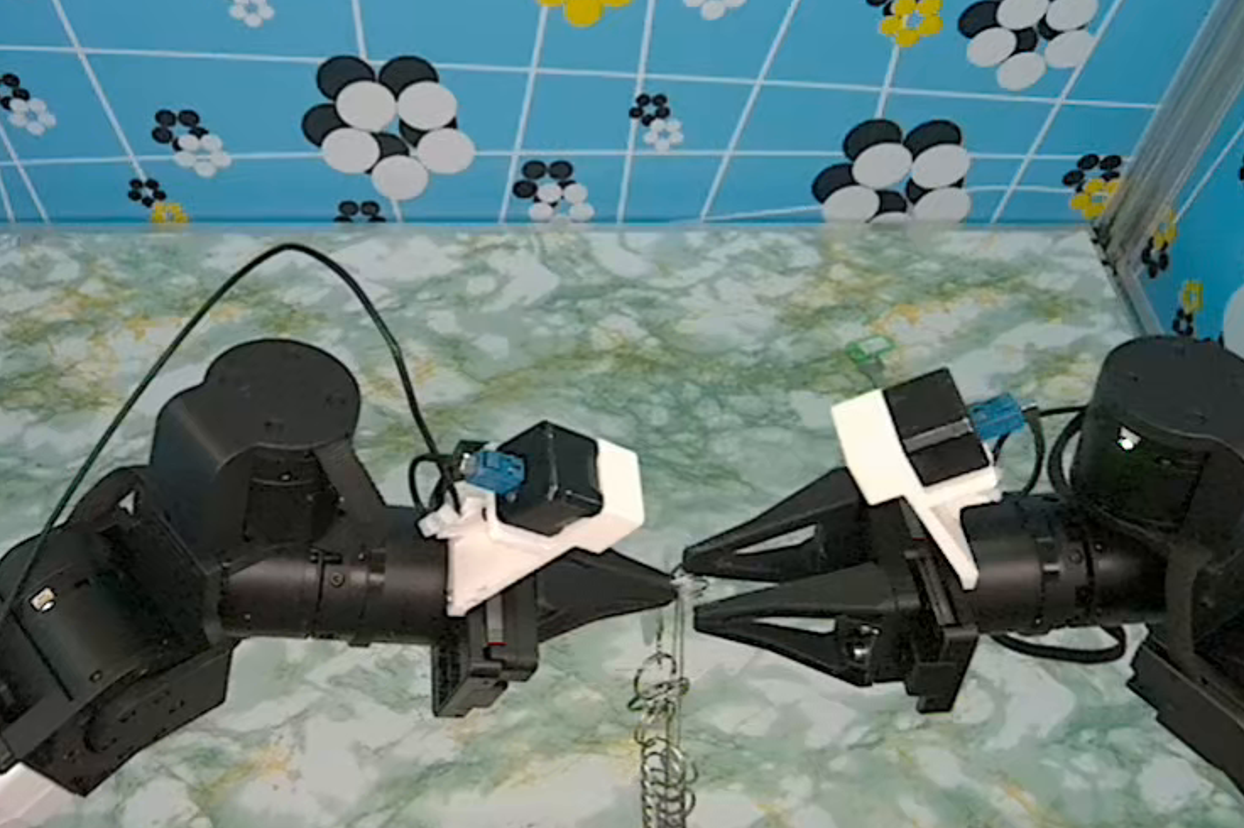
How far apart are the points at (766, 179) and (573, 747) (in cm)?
59.5
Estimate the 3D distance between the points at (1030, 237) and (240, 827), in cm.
91.4
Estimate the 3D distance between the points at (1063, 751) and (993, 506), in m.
0.494
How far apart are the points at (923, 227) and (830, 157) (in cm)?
12.8
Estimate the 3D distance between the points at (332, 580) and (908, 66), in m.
0.856
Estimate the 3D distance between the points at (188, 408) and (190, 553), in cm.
5.2
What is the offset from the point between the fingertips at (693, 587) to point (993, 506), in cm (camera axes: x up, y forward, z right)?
3.7, -1.9, 12.0
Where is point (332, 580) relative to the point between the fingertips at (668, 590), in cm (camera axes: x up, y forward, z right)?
1.5, -5.6, -14.0
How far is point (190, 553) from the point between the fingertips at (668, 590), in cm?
21.5
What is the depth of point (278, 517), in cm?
44.3
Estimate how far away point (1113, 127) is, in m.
1.166
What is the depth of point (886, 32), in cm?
110.3
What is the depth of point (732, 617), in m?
0.518
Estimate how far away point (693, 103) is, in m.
1.152
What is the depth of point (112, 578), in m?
0.461
